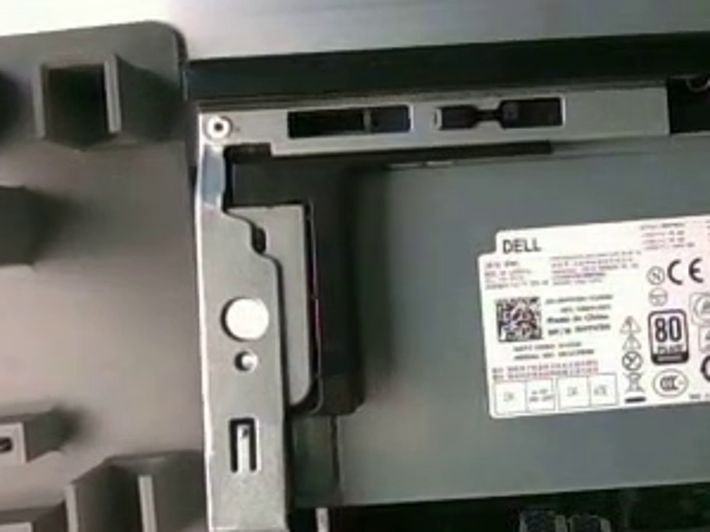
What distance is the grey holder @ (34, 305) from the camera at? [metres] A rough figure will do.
0.39 metres

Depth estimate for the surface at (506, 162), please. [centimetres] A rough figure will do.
21 centimetres

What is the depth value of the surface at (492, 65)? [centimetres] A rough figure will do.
36 centimetres

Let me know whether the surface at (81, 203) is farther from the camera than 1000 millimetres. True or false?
False

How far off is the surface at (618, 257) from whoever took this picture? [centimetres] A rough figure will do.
21 centimetres

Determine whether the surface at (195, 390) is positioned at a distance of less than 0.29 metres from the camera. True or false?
False

